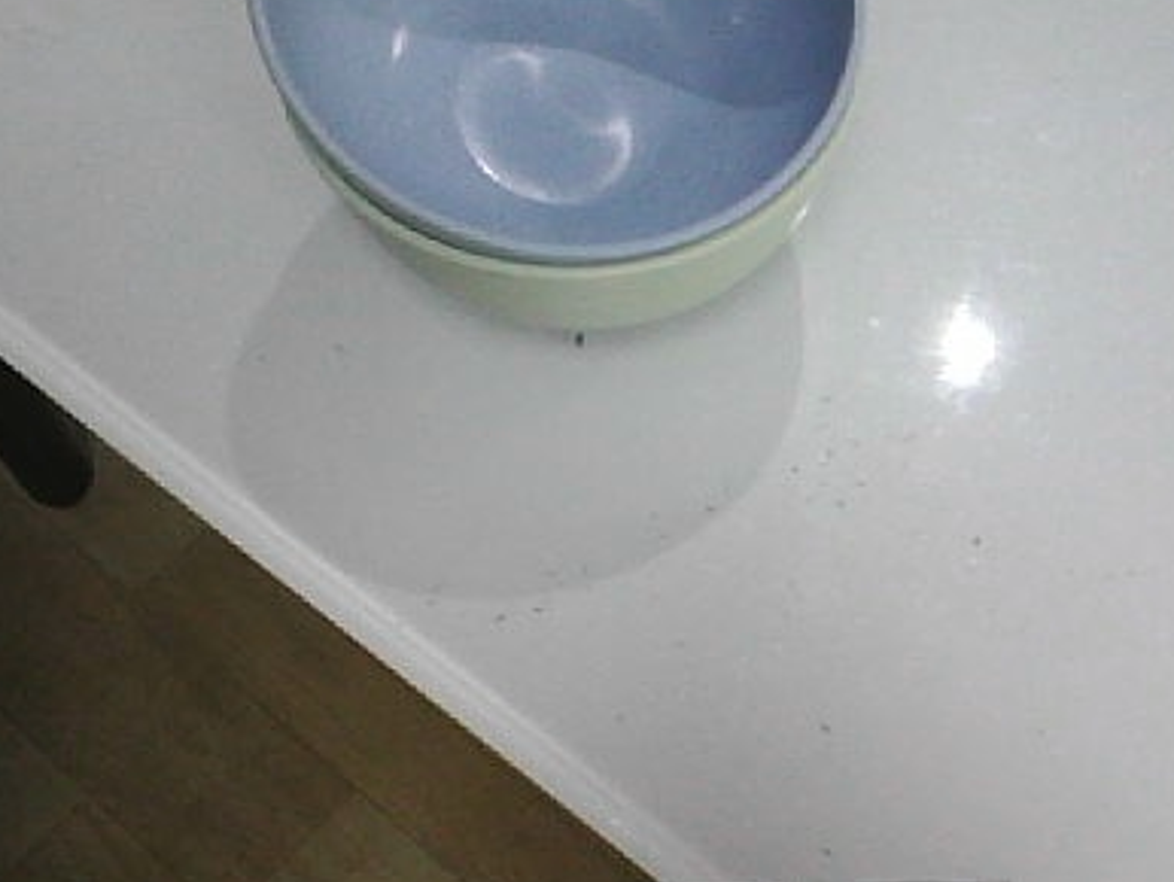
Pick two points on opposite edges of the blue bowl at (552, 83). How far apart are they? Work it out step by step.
Physical size ≈ 12.4 cm
Edges: (275, 83), (850, 83)
Apparent size = 850 − 275 = 575 px
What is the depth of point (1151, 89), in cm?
43.0
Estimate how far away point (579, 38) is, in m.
0.391
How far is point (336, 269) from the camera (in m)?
0.391
